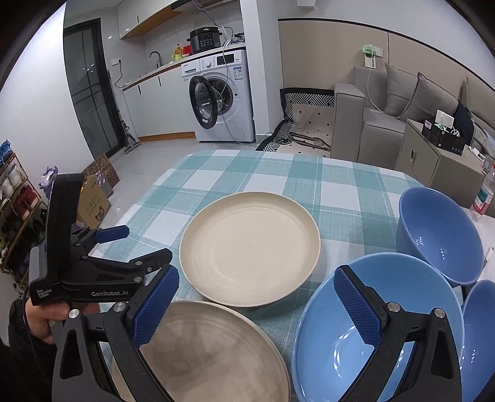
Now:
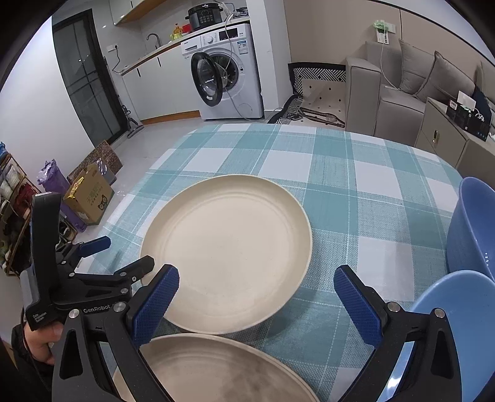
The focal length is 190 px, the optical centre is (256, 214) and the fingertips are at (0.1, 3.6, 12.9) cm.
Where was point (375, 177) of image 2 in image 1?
[338, 193]
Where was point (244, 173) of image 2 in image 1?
[232, 191]
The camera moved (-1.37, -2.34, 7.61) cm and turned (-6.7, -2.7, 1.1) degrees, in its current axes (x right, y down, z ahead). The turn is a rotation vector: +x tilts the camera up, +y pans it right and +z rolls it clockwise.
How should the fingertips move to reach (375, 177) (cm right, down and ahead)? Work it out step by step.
Match in image 1: (338, 193)
Lens distortion: too large to triangulate
Depth by eye ≈ 25.3 cm
Right of the camera ≈ 18.8 cm
Down from the camera ≈ -5.9 cm
From the fingertips = (right, down, depth) - fingertips = (18.8, -5.9, 25.3) - (0.1, 3.6, 12.9) = (18.7, -9.5, 12.4) cm
Would closing now pinch that exact spot? no
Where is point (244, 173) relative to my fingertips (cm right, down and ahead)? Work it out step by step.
Match in image 1: (232, 191)
Lens distortion: small
Without the rotation = (232, 191) rotated by (6.7, 2.7, -1.1) degrees = (240, 169)
Disparity in x = 240 - 244 = -4 px, too small to triangulate
Depth by eye ≈ 29.7 cm
Right of the camera ≈ -1.8 cm
Down from the camera ≈ -6.6 cm
From the fingertips = (right, down, depth) - fingertips = (-1.8, -6.6, 29.7) - (0.1, 3.6, 12.9) = (-1.9, -10.2, 16.8) cm
Would closing now pinch that exact spot? no
